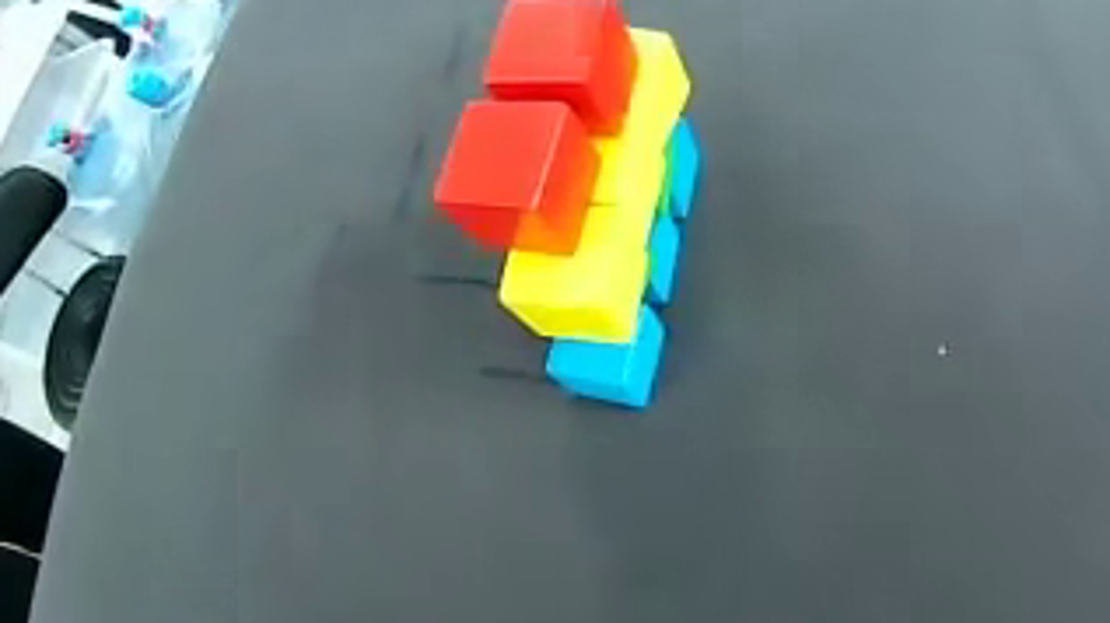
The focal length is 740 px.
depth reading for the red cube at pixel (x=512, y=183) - 6.7 inches
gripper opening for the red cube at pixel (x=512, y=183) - 1.5 inches
